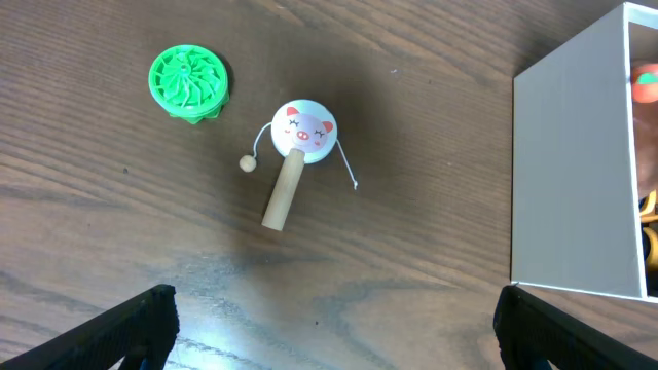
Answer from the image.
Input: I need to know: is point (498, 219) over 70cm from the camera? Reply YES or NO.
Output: NO
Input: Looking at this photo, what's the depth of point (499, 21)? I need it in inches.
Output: 12.6in
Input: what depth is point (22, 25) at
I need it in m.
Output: 0.237m
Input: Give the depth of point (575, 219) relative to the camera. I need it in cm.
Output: 21.4cm
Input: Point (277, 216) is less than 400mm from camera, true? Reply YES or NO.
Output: YES
